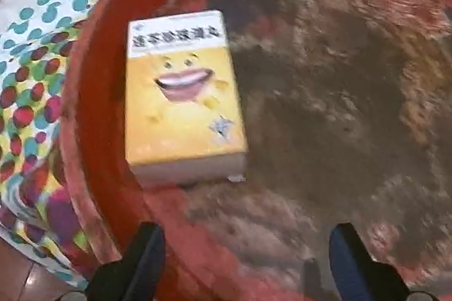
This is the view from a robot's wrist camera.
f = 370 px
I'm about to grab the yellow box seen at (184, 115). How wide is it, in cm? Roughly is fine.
5
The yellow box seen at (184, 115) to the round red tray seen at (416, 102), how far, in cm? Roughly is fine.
13
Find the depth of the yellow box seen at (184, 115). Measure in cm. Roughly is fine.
16
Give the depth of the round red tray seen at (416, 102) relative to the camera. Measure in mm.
198
